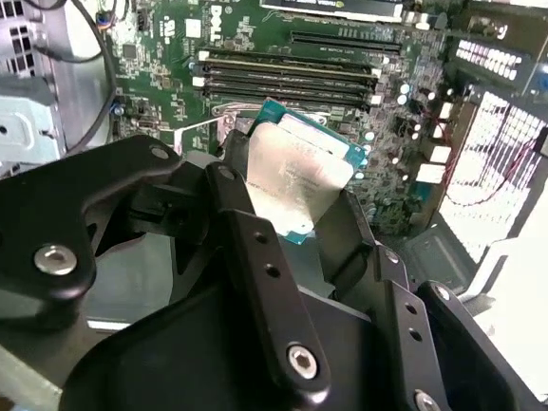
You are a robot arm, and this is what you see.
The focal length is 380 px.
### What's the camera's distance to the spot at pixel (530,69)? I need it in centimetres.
22.1 cm.

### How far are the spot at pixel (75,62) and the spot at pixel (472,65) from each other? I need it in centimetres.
32.2 cm.

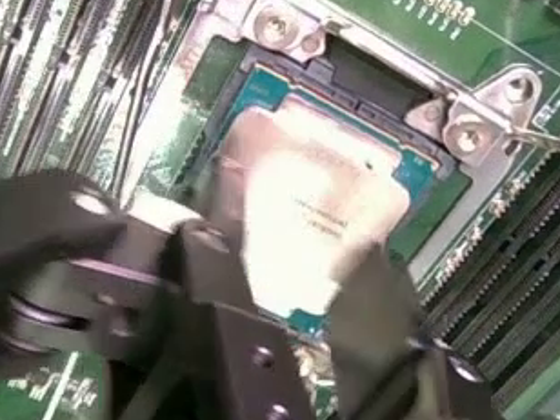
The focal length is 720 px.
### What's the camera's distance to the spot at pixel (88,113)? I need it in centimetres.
15.6 cm.

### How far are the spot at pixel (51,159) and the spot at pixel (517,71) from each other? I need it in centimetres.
10.1 cm.

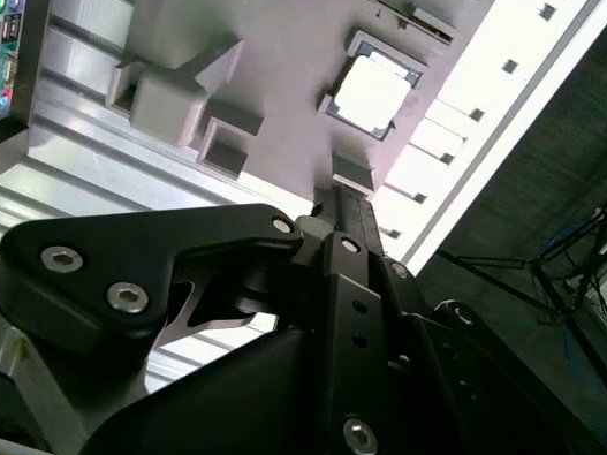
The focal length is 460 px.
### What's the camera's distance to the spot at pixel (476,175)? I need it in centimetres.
37.1 cm.

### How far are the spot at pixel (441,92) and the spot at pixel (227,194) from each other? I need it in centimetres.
19.0 cm.

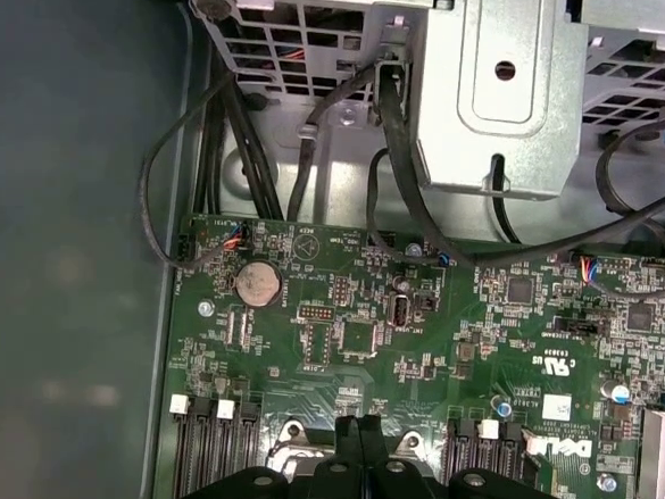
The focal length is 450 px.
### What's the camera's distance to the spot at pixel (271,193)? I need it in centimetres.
22.5 cm.

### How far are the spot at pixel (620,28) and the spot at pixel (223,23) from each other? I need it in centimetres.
12.8 cm.

